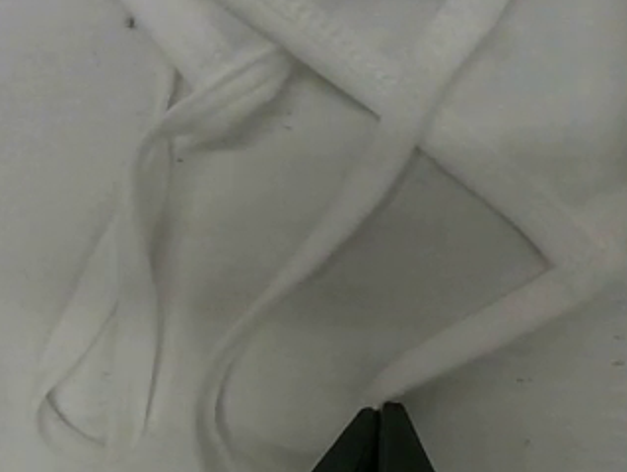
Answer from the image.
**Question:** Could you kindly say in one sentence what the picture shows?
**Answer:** The picture shows white fabric straps spread over a pale surface, with a dark gripper at the end of one of them.

**Question:** Determine whether the surface at 107,220 is positioned farther from the camera than the crossed straps at 365,81.
**Answer:** Yes

**Question:** I want to know how far the surface at 466,399 is from the camera. Round it. Reply in plain English.
**Answer:** Estimated at 14 centimetres.

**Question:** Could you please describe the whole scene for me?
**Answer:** Several white fabric straps lie across a pale, lightly marked surface, with some crossing each other and one bunched or knotted at the upper left. At the bottom, the dark tips of a gripper meet at the end of one of the straps.

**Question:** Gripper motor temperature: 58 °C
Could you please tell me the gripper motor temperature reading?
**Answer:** 58 °C

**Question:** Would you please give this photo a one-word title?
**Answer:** Straps

